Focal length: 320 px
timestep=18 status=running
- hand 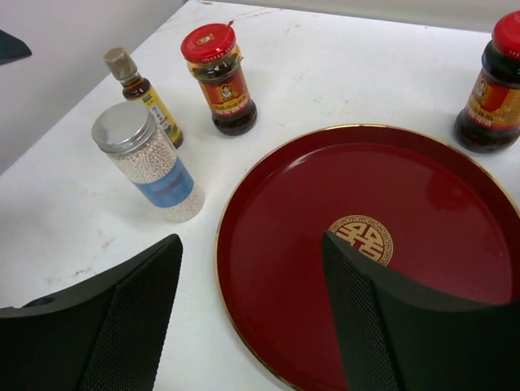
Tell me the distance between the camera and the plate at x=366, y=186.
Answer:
0.375 meters
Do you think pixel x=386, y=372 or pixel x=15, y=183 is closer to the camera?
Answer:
pixel x=386, y=372
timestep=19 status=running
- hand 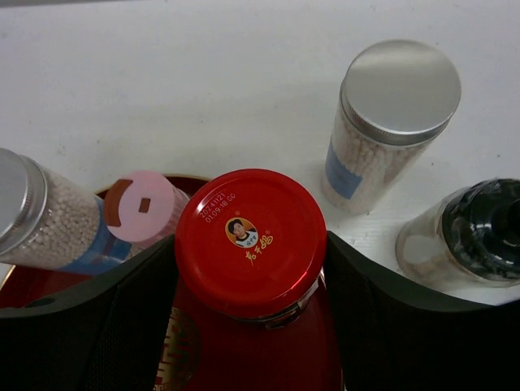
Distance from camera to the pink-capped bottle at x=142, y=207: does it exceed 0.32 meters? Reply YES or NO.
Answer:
NO
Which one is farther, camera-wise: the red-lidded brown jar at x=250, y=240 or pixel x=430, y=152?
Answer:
pixel x=430, y=152
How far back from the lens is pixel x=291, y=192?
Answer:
0.141 meters
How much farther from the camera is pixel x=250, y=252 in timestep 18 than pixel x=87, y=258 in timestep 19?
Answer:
0.146 meters
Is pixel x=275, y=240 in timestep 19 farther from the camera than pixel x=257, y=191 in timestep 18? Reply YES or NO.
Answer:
NO
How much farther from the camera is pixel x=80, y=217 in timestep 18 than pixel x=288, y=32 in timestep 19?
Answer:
0.084 meters
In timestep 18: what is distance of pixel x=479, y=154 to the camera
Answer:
0.369 meters
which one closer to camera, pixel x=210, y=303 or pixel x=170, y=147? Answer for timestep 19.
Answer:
pixel x=210, y=303
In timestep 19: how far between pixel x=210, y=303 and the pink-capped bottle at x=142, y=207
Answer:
0.091 meters
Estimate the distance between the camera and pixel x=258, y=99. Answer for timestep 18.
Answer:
0.496 meters
